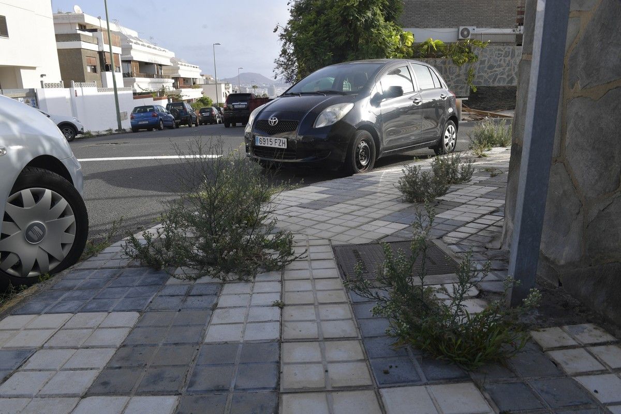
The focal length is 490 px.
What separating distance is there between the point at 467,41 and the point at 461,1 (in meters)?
6.78

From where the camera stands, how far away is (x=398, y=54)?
21.6 metres

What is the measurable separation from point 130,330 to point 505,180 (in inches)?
219

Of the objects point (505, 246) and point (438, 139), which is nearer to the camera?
point (505, 246)

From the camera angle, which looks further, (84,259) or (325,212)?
(325,212)

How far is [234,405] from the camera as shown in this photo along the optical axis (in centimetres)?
215

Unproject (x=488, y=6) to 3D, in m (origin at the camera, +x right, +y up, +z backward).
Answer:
(10.37, 11.66, -28.33)

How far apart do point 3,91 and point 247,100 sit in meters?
12.5

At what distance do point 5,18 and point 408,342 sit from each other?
38340mm

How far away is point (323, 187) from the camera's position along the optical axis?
267 inches

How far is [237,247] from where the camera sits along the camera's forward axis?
374cm

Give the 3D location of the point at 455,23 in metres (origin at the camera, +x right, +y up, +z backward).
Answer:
(8.35, 10.59, -28.11)

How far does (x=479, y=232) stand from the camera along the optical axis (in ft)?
14.7

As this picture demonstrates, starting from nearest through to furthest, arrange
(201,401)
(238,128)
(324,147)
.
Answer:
1. (201,401)
2. (324,147)
3. (238,128)

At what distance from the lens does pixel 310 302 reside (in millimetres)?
3164

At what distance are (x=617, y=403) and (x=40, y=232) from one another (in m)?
3.60

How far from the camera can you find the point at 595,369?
2.32m

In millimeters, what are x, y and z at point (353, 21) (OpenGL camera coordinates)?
(1770, 7578, -19953)

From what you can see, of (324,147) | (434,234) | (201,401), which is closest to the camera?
(201,401)

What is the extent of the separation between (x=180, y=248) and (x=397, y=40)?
1951 cm

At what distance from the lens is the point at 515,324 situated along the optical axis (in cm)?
262

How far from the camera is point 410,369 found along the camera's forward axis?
239 cm

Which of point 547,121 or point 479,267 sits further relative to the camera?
point 479,267
